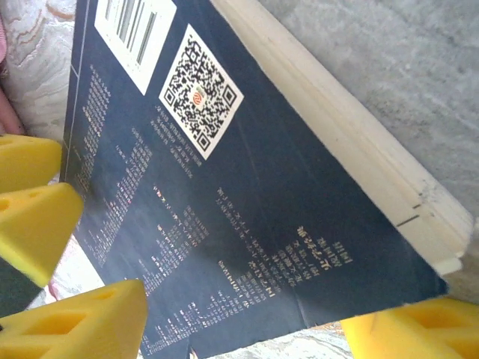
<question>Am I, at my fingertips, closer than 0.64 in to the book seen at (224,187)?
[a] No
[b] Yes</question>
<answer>a</answer>
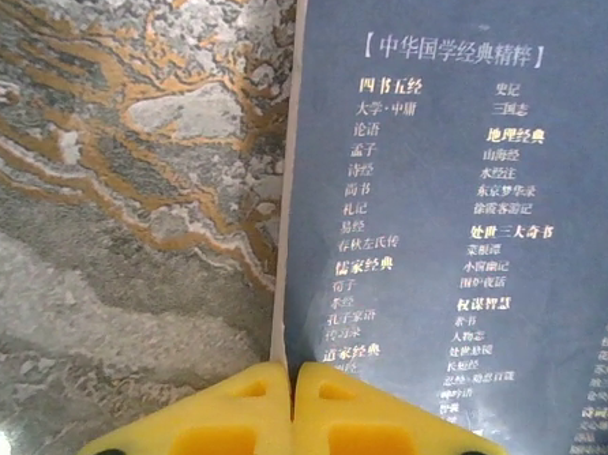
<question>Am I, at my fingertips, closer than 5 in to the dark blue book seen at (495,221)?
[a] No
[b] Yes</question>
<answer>b</answer>
